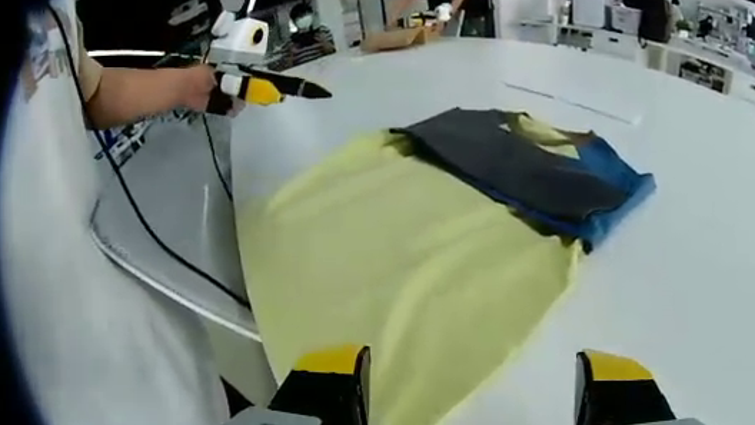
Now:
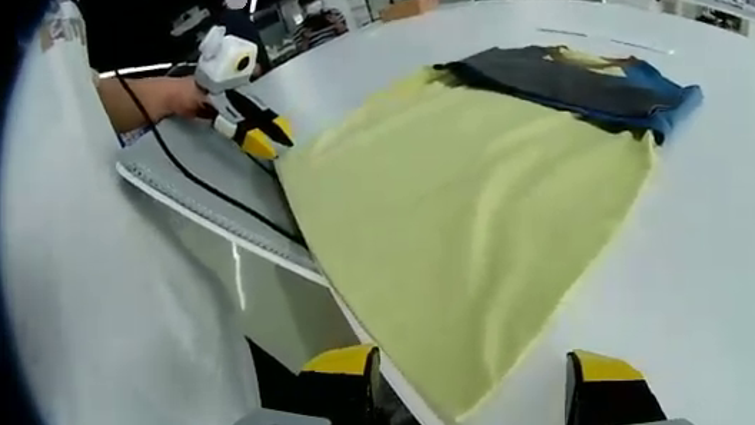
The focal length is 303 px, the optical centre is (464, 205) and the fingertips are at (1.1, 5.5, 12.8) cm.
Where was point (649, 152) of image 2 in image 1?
[572, 265]
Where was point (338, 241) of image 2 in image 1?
[276, 317]
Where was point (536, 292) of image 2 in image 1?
[428, 404]
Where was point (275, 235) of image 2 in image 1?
[225, 300]
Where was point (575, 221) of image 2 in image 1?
[479, 336]
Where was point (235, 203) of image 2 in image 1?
[191, 268]
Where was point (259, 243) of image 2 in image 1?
[211, 310]
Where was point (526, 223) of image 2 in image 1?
[435, 332]
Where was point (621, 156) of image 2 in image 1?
[544, 266]
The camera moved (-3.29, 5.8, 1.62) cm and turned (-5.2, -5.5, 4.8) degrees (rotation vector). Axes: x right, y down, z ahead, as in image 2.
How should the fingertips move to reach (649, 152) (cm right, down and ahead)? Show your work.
In image 1: (572, 265)
Lens distortion: too large to triangulate
Depth ≈ 19.7 cm
Right of the camera ≈ 14.0 cm
Down from the camera ≈ -4.0 cm
Offset = (right, down, depth) − fingertips = (14.0, -4.0, 19.7) − (1.1, 5.5, 12.8) = (12.9, -9.5, 6.9) cm
Between the fingers? no
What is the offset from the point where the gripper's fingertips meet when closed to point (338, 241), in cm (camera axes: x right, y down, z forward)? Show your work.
In image 1: (276, 317)
Lens distortion: too large to triangulate
Depth ≈ 20.6 cm
Right of the camera ≈ -9.2 cm
Down from the camera ≈ 2.6 cm
Offset = (right, down, depth) − fingertips = (-9.2, 2.6, 20.6) − (1.1, 5.5, 12.8) = (-10.3, -2.9, 7.8) cm
Between the fingers? no
